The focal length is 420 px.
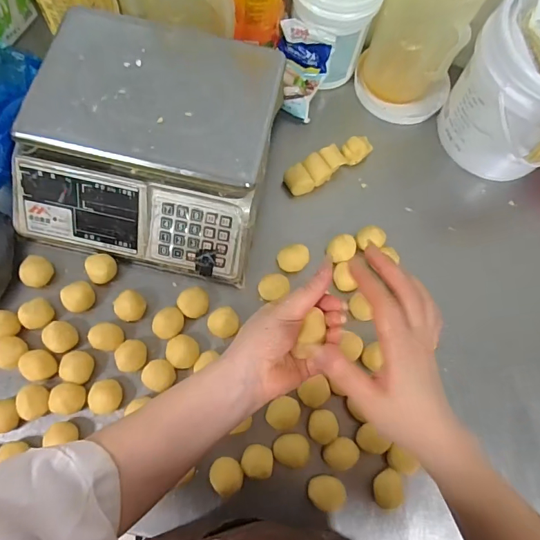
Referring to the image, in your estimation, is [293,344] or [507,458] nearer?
[293,344]

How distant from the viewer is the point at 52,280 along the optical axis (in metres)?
0.602

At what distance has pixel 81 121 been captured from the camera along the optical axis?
546 millimetres

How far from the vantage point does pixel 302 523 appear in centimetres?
53.4

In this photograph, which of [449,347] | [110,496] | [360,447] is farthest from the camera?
[449,347]

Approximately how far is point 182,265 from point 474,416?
1.516ft

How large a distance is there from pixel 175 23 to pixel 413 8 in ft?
1.105

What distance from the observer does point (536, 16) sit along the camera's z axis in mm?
555

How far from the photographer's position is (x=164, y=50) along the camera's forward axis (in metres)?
0.595

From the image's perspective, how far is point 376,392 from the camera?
0.319 metres

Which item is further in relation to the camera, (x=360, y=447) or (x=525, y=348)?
(x=525, y=348)

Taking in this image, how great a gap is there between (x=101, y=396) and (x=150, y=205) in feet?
0.846

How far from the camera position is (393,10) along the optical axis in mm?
621

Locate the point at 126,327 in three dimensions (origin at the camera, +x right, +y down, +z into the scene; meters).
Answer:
(-0.203, 0.082, 0.580)

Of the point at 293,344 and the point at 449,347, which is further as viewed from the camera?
the point at 449,347

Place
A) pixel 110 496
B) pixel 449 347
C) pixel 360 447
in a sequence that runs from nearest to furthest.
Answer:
pixel 110 496 < pixel 360 447 < pixel 449 347

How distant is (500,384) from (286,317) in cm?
42.1

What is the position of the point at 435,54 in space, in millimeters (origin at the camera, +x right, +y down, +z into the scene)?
(239, -311, 629)

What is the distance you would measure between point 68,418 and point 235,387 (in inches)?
12.73

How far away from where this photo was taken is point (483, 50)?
589mm

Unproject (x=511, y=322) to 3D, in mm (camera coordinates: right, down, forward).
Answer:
(371, 82, 649)

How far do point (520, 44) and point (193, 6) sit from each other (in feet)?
1.446

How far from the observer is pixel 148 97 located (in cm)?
56.7
